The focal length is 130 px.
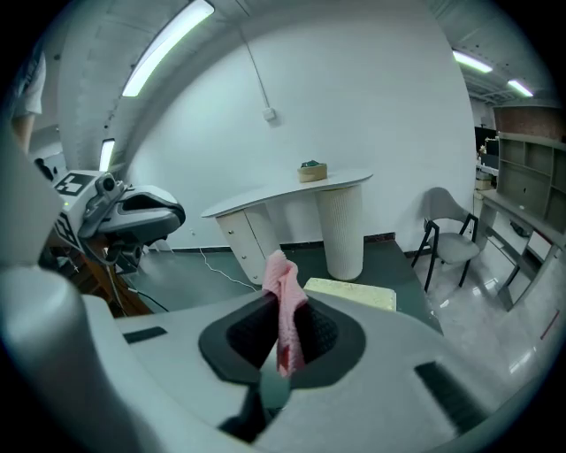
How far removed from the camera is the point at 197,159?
4.244 feet

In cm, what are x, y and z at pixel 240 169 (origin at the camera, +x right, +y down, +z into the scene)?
(-44.3, -52.4, 123.3)

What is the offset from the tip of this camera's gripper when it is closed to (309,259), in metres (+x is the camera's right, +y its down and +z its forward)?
(0.252, 0.325, 1.186)

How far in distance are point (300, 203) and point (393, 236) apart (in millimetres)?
1007

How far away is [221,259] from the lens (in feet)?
5.565

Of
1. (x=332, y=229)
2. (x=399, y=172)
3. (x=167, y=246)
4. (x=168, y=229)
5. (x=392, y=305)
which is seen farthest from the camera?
(x=167, y=246)

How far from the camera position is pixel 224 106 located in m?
0.971

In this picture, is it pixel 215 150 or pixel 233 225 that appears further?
pixel 215 150

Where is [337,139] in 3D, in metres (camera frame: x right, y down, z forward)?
(0.418, -0.657, 0.916)

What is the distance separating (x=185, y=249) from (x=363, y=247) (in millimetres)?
2918

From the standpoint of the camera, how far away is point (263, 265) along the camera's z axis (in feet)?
3.391

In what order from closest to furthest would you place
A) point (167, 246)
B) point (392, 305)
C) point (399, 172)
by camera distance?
1. point (392, 305)
2. point (399, 172)
3. point (167, 246)

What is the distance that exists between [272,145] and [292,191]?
0.651 m

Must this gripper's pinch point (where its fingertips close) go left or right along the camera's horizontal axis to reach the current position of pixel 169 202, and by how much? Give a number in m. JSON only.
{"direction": "left", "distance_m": 0.118}

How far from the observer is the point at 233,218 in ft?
2.783

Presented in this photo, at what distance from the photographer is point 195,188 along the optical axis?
1.490 metres

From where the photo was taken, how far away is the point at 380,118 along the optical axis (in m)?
0.738

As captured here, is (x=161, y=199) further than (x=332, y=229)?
No

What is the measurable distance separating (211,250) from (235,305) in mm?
2222

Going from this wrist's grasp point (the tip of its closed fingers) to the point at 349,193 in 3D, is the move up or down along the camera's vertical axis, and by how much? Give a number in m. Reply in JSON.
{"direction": "up", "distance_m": 0.205}

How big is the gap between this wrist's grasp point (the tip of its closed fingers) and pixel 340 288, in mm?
457

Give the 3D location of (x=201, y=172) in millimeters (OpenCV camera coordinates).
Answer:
(-981, -587, 1357)

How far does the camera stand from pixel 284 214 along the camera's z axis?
1.332 metres

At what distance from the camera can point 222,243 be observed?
5.922 feet

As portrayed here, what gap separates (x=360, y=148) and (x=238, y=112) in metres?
1.113

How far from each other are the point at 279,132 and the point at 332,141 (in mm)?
445

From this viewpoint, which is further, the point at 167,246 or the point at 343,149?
the point at 167,246
